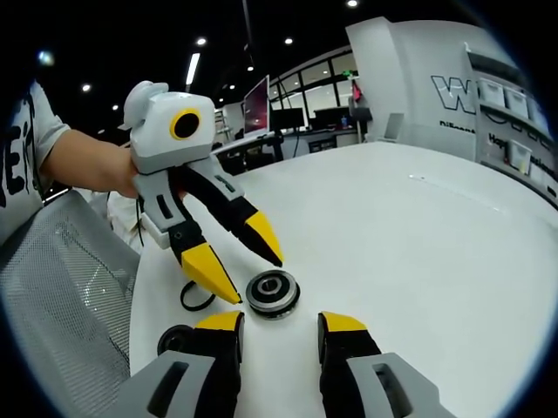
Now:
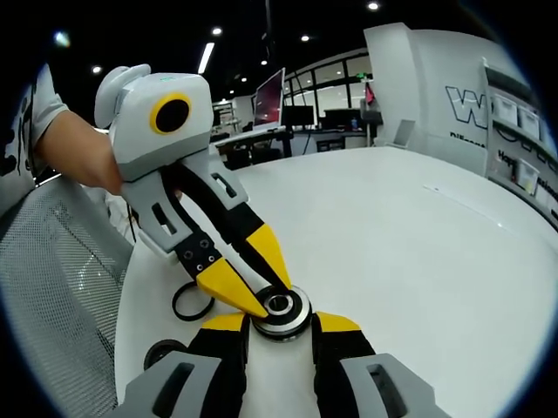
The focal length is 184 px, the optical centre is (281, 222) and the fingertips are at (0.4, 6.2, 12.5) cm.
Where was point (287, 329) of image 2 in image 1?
[277, 306]
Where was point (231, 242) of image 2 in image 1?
[231, 229]
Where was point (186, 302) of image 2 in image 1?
[191, 296]
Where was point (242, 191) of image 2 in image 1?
[240, 188]
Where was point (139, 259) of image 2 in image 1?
[148, 263]
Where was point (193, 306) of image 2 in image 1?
[198, 299]
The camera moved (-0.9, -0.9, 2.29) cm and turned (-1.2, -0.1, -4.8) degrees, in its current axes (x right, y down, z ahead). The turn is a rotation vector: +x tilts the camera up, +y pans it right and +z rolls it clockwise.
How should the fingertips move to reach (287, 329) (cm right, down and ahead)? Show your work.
Match in image 1: (277, 306)
Lens distortion: too large to triangulate
Depth: about 10.0 cm
Right of the camera: about 0.4 cm
Down from the camera: about 6.6 cm
Offset = (right, down, depth) - fingertips = (0.4, 6.6, 10.0) - (0.4, 6.2, 12.5) = (0.0, 0.4, -2.5) cm
Would the fingertips close on that exact spot? maybe
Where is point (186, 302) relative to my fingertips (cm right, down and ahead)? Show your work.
Match in image 1: (191, 296)
Lens distortion: too large to triangulate
Depth: about 14.0 cm
Right of the camera: about -8.6 cm
Down from the camera: about 7.3 cm
Offset = (right, down, depth) - fingertips = (-8.6, 7.3, 14.0) - (0.4, 6.2, 12.5) = (-9.0, 1.1, 1.5) cm
Would the fingertips close on that exact spot? no
